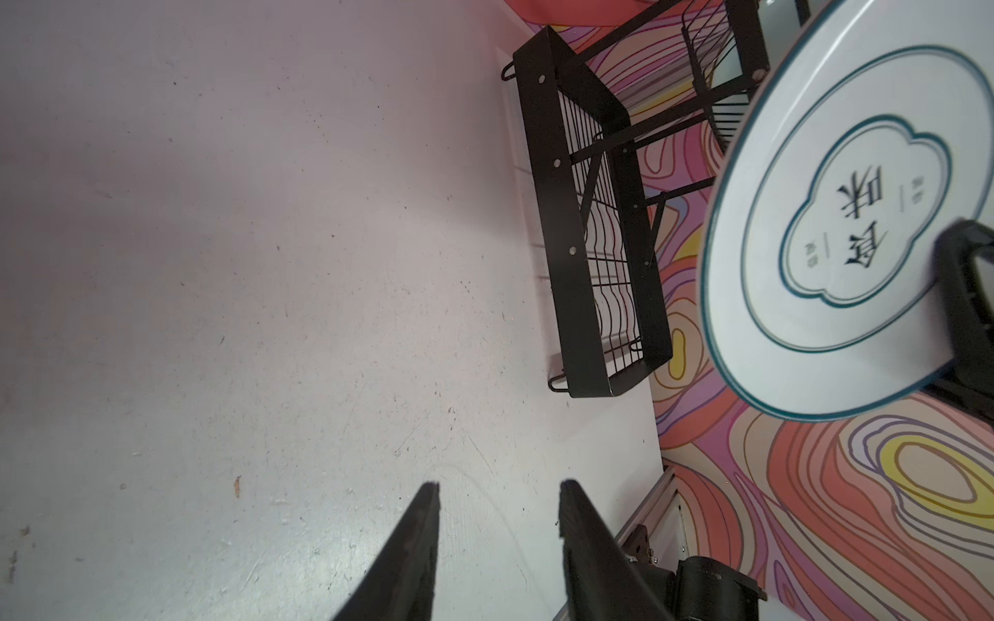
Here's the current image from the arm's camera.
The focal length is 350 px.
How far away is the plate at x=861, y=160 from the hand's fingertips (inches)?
7.0
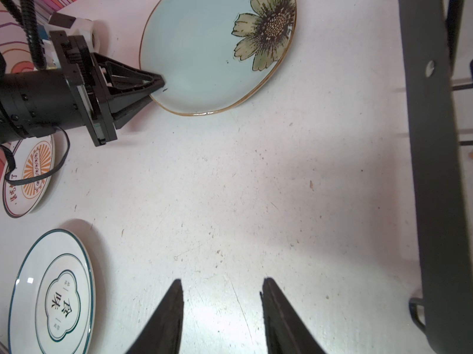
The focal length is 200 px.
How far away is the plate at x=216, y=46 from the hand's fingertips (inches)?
10.6
